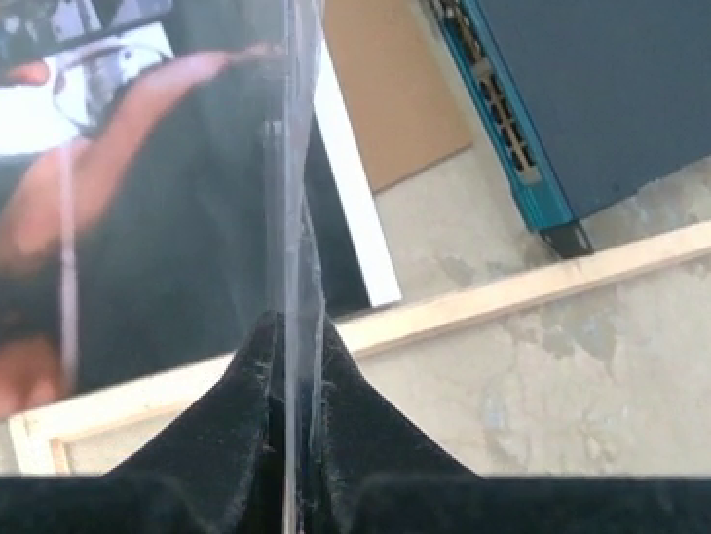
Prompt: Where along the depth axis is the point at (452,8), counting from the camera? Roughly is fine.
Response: 46 cm.

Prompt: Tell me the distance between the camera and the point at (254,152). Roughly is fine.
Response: Roughly 45 cm from the viewpoint.

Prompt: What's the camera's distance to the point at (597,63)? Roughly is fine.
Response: Maybe 46 cm.

